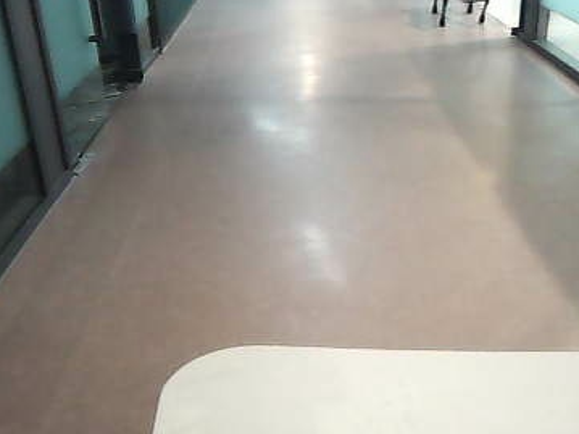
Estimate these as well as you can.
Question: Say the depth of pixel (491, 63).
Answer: about 4.12 m

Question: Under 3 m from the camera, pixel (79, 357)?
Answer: yes

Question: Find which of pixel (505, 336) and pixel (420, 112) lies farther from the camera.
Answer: pixel (420, 112)

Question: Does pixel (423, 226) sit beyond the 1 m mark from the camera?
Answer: yes

